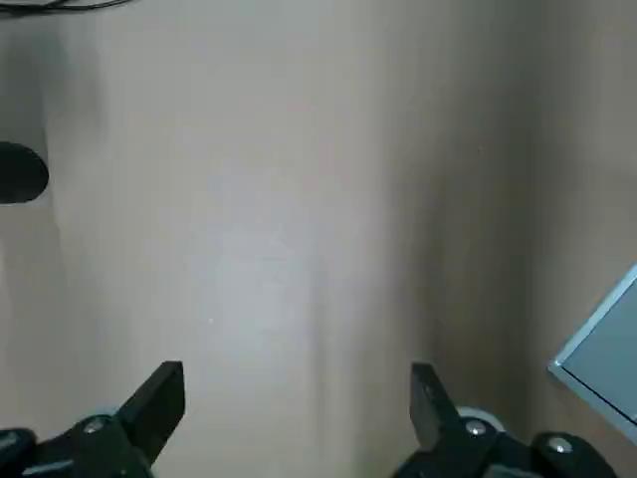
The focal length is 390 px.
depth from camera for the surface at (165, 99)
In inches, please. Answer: 23.4
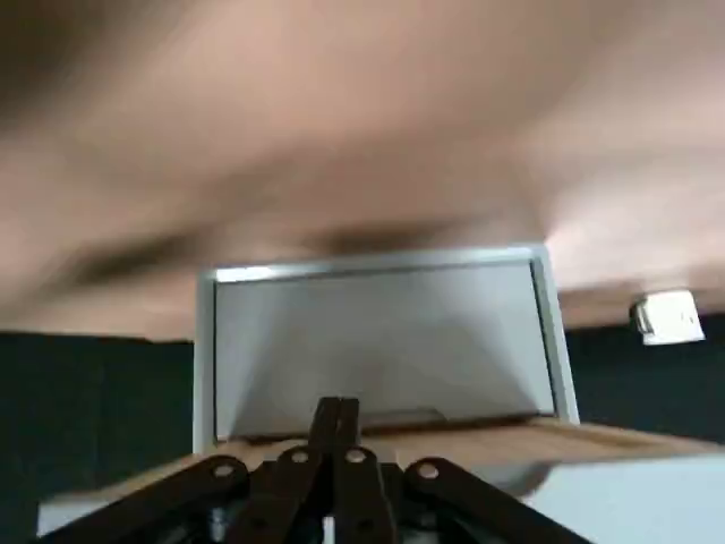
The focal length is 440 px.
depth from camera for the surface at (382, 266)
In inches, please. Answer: 16.8
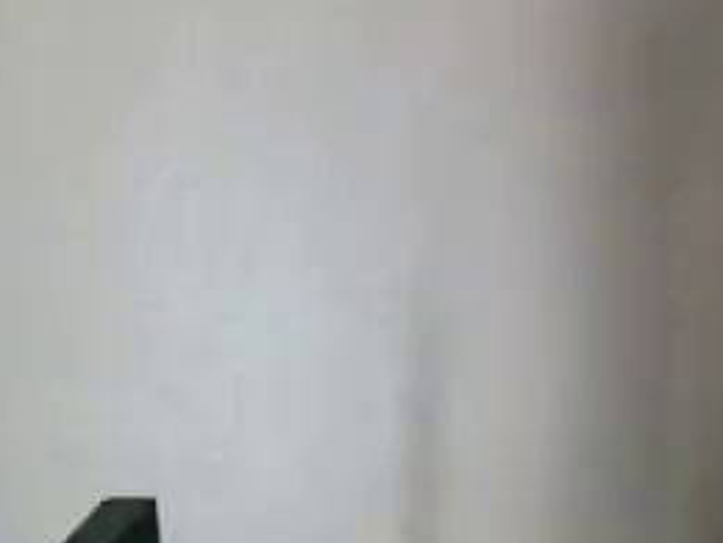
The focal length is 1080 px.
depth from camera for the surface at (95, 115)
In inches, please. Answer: 25.5
